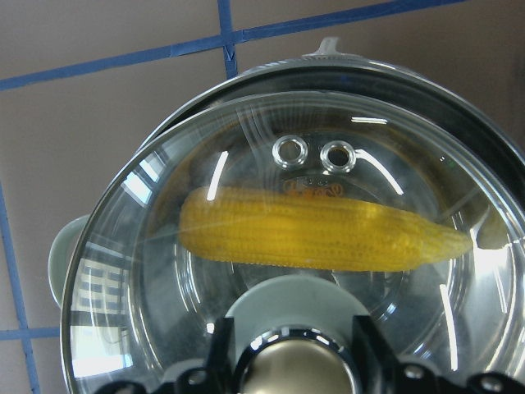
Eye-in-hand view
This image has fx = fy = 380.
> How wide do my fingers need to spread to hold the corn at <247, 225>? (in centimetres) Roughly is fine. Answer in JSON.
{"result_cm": 4}
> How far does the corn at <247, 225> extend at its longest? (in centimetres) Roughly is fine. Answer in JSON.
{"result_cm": 17}
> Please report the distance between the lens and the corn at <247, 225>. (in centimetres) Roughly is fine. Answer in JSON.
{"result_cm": 23}
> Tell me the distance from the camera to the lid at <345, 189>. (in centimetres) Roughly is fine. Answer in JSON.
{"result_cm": 24}
